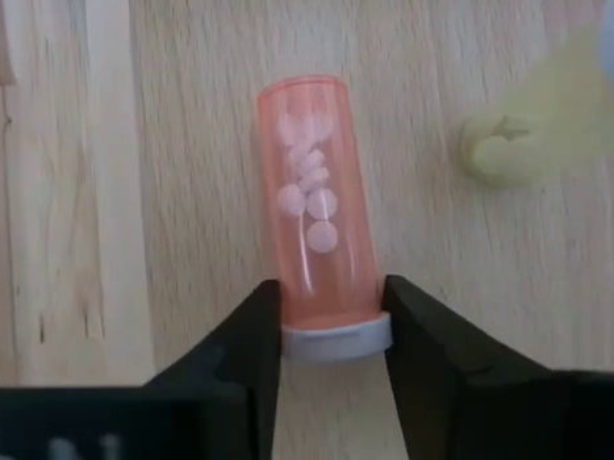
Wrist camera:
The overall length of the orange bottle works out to 6.6cm.
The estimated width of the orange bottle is 2.3cm.
